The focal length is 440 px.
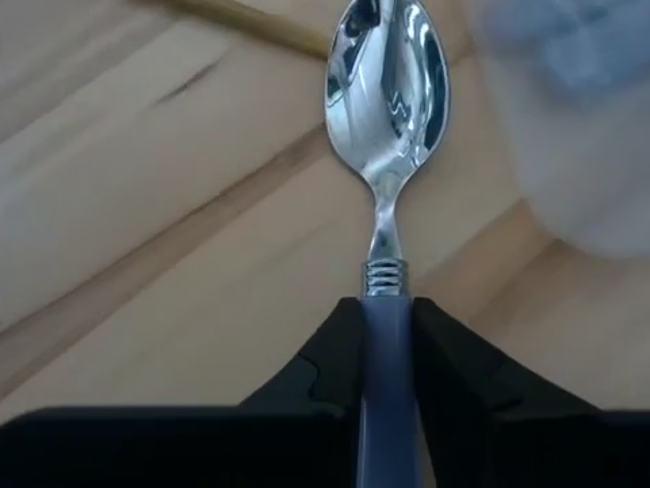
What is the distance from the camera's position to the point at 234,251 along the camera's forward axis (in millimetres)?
104

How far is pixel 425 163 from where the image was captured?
0.331 ft

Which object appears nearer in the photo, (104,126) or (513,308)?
(513,308)

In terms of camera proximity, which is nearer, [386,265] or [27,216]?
[386,265]

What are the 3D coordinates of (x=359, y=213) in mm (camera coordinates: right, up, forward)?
(8, 7, 101)

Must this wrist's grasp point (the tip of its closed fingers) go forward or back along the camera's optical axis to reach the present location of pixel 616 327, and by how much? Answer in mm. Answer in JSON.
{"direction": "back", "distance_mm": 18}

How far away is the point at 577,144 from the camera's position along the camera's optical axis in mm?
98

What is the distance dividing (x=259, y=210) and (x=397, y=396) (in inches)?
2.06

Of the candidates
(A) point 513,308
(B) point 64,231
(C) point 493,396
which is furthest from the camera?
(B) point 64,231

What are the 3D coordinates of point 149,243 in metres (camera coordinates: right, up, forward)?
(-0.043, 0.000, 0.110)

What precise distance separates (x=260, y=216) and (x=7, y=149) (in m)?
0.076

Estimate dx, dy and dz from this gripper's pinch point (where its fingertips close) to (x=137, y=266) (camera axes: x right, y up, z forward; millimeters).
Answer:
(-63, 15, 1)

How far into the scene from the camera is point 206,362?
10.1 centimetres

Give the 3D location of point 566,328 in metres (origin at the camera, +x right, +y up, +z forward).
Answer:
(0.053, -0.018, 0.091)

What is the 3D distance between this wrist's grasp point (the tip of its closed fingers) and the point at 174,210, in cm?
6.1

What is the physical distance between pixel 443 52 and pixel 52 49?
0.354 feet

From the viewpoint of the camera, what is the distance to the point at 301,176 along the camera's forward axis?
4.14 inches

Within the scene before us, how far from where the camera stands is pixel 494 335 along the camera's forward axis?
0.301ft

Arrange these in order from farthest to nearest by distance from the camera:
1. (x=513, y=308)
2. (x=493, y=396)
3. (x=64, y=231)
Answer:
(x=64, y=231) → (x=513, y=308) → (x=493, y=396)

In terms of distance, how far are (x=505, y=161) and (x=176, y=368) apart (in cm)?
8.9

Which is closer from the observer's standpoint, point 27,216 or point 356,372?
point 356,372

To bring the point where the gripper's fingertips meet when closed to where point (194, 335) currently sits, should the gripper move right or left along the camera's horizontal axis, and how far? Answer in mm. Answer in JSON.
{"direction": "left", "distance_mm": 47}

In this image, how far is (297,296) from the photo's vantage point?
0.327ft

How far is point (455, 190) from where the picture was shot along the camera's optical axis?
9.8cm

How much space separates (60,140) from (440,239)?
103mm

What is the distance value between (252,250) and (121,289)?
35 millimetres

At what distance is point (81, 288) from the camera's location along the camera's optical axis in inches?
4.40
